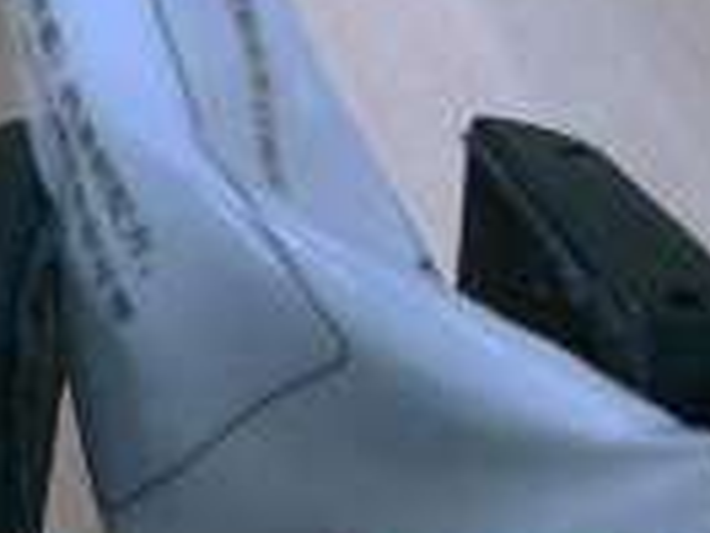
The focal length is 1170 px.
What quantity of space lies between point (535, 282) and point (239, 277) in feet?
0.083

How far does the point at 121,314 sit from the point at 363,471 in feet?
0.069

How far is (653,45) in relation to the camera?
0.185 m

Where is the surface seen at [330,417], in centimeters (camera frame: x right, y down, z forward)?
(-0.2, 1.0, 7.7)

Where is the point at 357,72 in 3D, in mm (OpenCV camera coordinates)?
(0, -31, 187)

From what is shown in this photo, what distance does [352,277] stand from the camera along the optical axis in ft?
0.260

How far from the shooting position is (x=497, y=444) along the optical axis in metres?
0.074

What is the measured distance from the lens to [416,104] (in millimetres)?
186

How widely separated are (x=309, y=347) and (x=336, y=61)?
0.115 m

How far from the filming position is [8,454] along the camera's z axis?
7.4cm

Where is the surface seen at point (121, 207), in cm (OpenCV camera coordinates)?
(-1.7, -0.4, 8.4)

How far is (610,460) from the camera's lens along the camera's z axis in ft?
0.237

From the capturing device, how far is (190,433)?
81 millimetres

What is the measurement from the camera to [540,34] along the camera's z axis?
18.7cm

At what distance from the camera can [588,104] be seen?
0.606ft

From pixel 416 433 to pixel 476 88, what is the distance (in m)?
0.118
